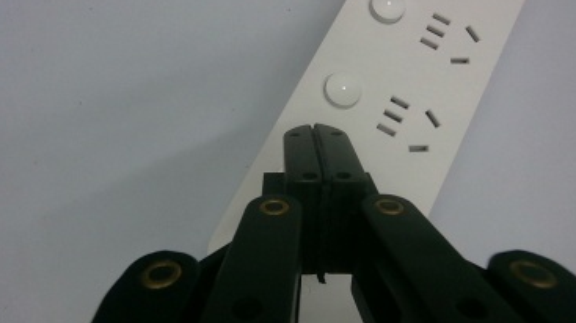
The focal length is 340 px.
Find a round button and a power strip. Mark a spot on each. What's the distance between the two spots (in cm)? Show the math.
Round button: at (386, 2), depth ≈ 14.1 cm
Power strip: at (393, 82), depth ≈ 13.6 cm
Gap across the image ≈ 3.5 cm
Depth gap = 14.1 − 13.6 = 0.5 cm
Total distance = √(gap across the image² + depth gap²) = √(3.5² + 0.5²) = 3.5 cm
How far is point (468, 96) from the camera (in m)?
0.14
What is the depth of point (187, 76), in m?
0.17
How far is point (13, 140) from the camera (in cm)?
15.7
